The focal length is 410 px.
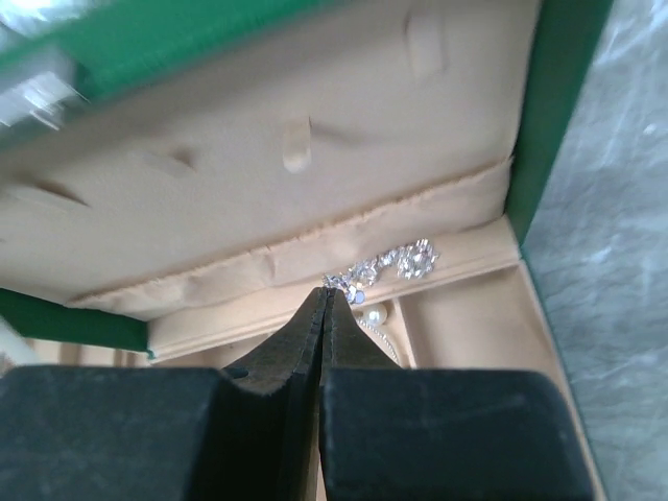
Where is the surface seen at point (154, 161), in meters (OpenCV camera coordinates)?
(-0.056, -0.026, 0.122)

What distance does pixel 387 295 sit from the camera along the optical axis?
22.0 centimetres

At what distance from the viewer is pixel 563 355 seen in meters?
0.254

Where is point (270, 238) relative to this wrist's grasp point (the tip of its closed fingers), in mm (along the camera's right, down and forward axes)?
(-27, -23, 36)

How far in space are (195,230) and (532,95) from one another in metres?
0.131

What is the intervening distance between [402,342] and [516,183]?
0.436 ft

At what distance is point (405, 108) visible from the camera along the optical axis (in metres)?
0.126

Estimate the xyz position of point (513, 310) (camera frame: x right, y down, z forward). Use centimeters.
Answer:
(11.0, 4.0, 26.2)

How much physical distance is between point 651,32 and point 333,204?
0.818 feet

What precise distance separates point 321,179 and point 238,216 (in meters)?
0.038

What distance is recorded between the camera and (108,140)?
0.360 feet

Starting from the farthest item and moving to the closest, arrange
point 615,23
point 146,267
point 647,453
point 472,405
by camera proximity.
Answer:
point 615,23, point 647,453, point 146,267, point 472,405

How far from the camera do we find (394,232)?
0.652 feet

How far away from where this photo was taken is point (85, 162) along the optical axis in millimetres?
115

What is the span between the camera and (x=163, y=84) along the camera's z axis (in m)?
0.098

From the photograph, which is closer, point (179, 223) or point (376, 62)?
point (376, 62)

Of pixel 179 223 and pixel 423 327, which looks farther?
pixel 423 327

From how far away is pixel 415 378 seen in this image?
0.111ft

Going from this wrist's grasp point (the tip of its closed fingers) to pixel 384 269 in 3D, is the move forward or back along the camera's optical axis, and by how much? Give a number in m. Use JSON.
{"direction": "forward", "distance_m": 0.070}

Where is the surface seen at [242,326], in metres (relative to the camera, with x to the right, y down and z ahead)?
(-0.057, 0.045, 0.236)

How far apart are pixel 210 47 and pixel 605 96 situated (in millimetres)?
277

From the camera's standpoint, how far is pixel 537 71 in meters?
0.117

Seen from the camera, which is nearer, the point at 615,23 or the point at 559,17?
the point at 559,17

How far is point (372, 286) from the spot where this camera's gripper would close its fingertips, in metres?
0.075

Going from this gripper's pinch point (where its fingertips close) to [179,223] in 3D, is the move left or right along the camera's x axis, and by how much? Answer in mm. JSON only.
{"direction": "left", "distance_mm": 58}

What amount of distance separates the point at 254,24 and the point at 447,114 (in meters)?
0.079

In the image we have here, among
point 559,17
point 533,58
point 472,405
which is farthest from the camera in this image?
point 533,58
